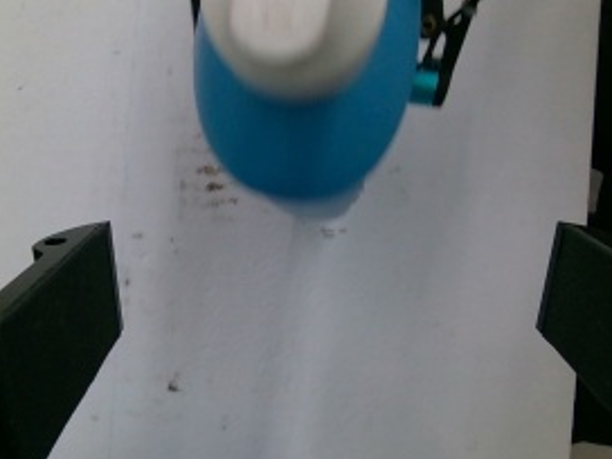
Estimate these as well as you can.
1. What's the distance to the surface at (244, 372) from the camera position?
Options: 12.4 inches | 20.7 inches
12.4 inches
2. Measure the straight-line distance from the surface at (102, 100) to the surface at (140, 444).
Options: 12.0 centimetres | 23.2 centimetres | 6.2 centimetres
23.2 centimetres
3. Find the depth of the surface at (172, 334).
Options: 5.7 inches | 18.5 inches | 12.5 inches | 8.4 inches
12.5 inches
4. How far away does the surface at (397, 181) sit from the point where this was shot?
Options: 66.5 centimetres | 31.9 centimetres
31.9 centimetres
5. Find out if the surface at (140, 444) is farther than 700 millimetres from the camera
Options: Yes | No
No
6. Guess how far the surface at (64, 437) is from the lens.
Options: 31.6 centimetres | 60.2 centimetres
31.6 centimetres
